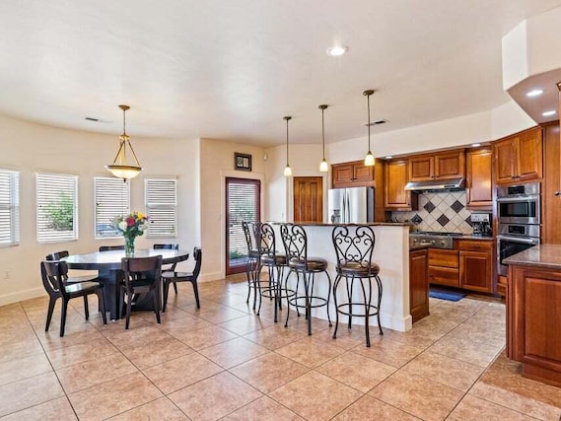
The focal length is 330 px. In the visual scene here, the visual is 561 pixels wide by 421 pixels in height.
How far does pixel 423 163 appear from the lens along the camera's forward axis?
552 centimetres

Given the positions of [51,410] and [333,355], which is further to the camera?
[333,355]

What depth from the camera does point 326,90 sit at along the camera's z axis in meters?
3.86

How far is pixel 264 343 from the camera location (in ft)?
10.6

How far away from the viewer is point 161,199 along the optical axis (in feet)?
20.8

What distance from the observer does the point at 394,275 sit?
3.48m

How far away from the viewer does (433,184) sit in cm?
535

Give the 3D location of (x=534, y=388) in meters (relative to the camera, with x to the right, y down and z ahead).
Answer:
(1.84, 1.29, 2.32)

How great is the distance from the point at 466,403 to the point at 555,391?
0.72m

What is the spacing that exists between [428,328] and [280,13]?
3360 millimetres

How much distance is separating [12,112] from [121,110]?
1525 millimetres

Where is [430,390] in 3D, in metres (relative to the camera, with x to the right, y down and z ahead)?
(1.08, 1.30, 2.33)

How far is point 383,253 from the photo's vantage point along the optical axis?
353 centimetres

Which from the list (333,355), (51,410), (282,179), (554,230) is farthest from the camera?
(282,179)

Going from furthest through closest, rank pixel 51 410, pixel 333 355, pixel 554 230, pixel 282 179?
pixel 282 179 → pixel 554 230 → pixel 333 355 → pixel 51 410

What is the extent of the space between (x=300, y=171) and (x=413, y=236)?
8.40 ft

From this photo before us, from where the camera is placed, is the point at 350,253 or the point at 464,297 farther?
the point at 464,297

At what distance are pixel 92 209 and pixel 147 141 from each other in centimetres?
156

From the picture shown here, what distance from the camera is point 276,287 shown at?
4.30 meters

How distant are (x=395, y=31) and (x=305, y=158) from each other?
4247 millimetres

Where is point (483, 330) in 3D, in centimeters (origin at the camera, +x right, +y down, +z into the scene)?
(218, 129, 346)

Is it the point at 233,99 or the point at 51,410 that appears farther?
the point at 233,99

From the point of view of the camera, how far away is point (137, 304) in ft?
14.3
